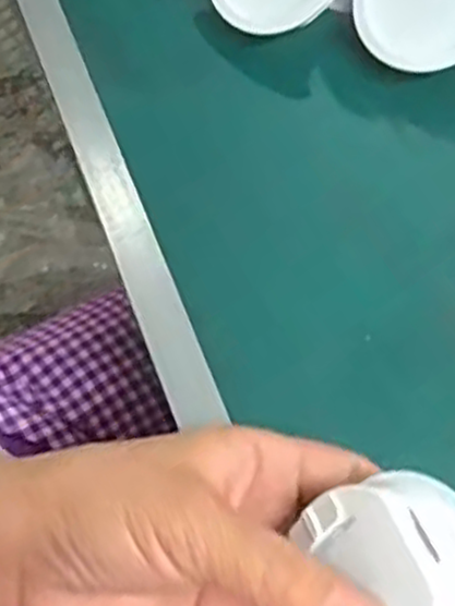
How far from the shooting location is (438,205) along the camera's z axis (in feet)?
1.161

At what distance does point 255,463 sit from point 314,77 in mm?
209

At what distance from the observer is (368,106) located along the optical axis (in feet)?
1.250

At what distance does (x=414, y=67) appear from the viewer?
36.7cm

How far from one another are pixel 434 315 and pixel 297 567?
0.147 metres

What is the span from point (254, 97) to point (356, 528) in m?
0.220

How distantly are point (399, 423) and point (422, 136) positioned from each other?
13.7 centimetres

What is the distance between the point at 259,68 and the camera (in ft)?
1.285

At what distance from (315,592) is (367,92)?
0.809 ft

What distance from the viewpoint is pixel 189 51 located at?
39.5 centimetres

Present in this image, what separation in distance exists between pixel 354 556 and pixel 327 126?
0.207m

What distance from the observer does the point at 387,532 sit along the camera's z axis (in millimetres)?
233

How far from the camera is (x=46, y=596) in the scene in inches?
9.56

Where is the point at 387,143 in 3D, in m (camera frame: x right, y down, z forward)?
(0.076, -0.076, 0.370)

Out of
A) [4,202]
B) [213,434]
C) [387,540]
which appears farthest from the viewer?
[4,202]

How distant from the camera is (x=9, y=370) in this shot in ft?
1.499

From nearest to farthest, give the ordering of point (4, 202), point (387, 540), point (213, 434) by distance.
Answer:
point (387, 540) → point (213, 434) → point (4, 202)

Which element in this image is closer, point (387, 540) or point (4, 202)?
point (387, 540)

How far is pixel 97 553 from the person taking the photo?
23.0 cm

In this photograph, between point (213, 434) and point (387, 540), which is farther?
point (213, 434)

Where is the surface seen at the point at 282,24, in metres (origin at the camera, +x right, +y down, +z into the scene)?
(0.027, -0.135, 0.372)

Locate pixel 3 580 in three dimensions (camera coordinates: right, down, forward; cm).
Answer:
(-6.6, 8.0, 24.4)

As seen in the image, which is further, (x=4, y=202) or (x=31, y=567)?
(x=4, y=202)
